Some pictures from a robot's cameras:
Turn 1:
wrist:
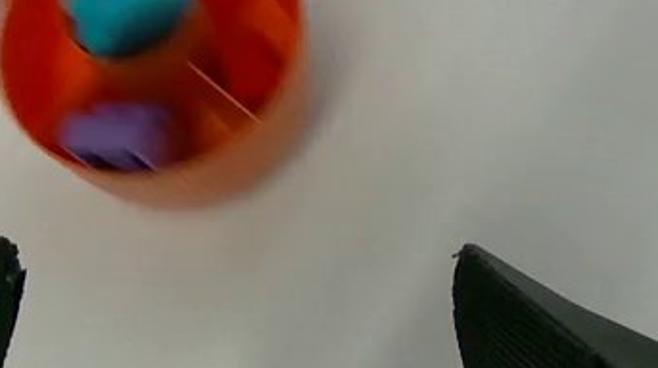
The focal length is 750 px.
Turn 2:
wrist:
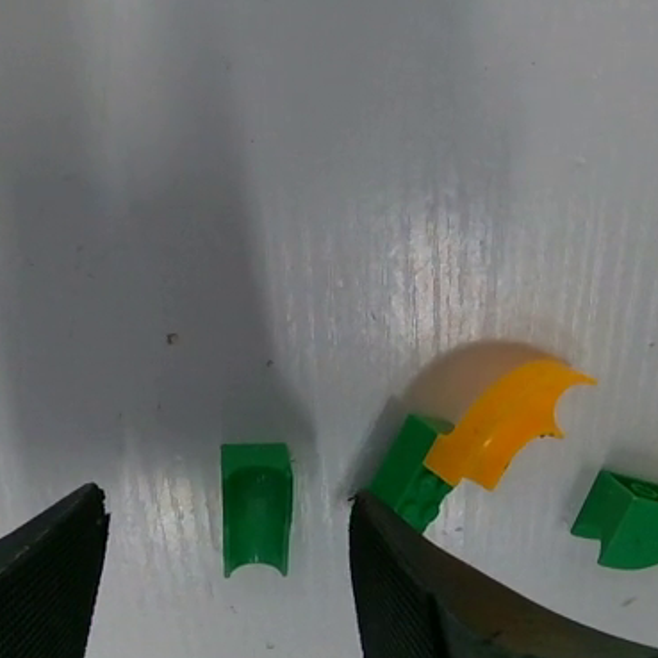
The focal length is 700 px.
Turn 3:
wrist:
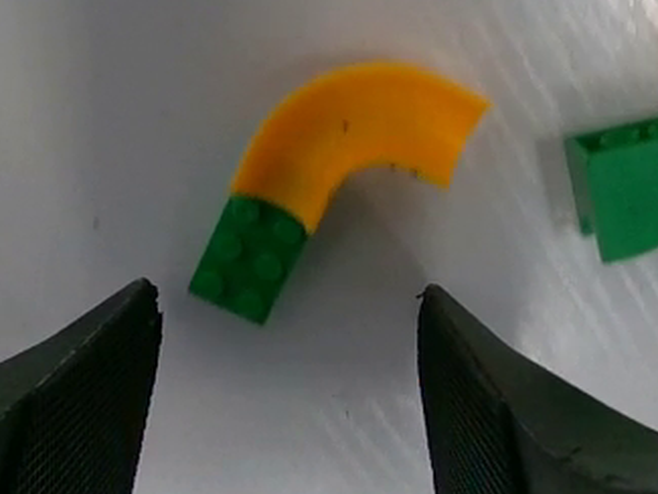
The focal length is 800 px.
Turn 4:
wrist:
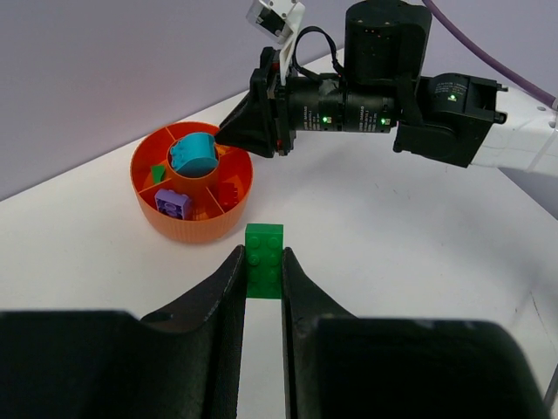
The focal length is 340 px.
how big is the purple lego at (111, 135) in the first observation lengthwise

About 5.0 centimetres, I think.

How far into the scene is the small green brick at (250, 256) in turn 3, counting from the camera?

The camera is 14.3 centimetres from the small green brick at (250, 256) in turn 3.

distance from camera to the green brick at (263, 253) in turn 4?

13.4 centimetres or so.

